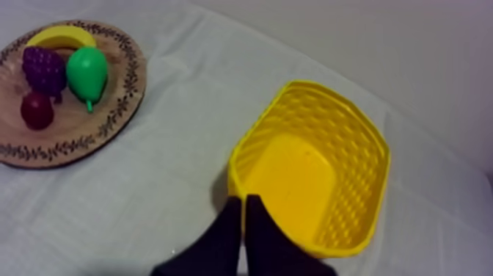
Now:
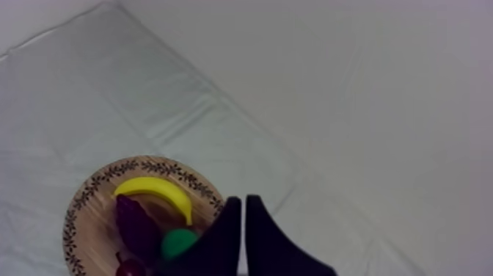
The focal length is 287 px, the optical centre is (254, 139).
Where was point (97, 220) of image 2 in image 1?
[5, 82]
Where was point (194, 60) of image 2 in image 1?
out of view
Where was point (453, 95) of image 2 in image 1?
out of view
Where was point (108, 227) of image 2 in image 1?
[16, 86]
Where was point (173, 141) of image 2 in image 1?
[75, 12]
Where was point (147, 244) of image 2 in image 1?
[51, 73]
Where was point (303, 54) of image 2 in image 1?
out of view
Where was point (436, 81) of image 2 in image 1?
out of view
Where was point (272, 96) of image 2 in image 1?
out of view
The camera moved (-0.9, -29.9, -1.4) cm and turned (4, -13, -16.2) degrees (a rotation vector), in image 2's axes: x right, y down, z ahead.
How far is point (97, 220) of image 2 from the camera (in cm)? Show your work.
In image 1: (5, 82)
Lens distortion: too large to triangulate
Depth by eye ≈ 42.4 cm
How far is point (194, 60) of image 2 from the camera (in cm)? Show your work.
In image 1: out of view, so can't triangulate
Depth by eye ≈ 64.5 cm
